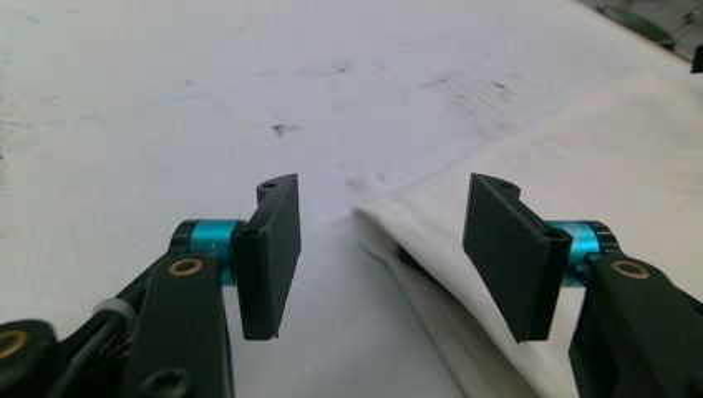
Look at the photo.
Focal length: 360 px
The spot at (669, 257) lies at roughly 193 millimeters from the camera.
Looking at the spot at (7, 287) and the spot at (93, 174), the one further back is the spot at (93, 174).
The distance between the lens and the spot at (390, 325) is 134 millimeters.
Looking through the camera, the spot at (433, 189) is about 185 millimeters away.
The spot at (476, 110) lies at roughly 245 millimeters from the camera.
The estimated distance from the spot at (232, 20) to the spot at (433, 189) is 184 millimeters.
The estimated distance from the spot at (669, 257) to the spot at (476, 110) is 137 millimeters.
